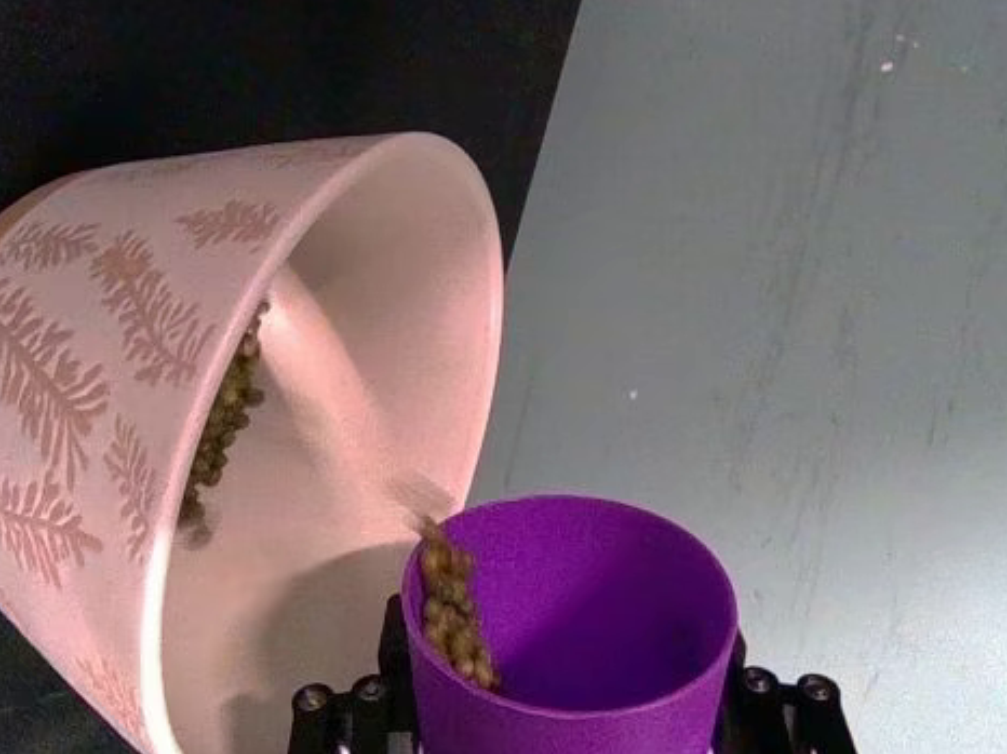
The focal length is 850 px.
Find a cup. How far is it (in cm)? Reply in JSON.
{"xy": [78, 340], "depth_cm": 13.5}
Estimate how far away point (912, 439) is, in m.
0.668
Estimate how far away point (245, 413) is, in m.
0.234
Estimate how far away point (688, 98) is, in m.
0.758
